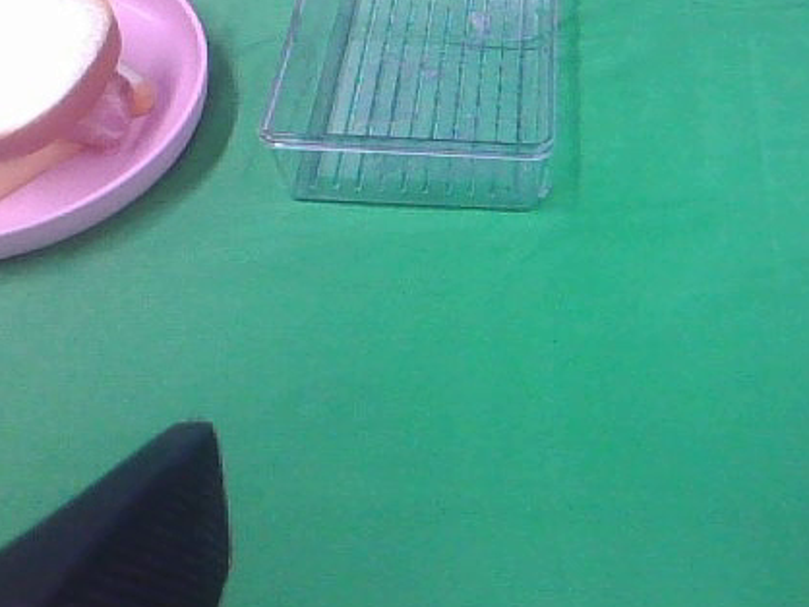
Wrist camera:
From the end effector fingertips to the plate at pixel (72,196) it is 0.399 m.
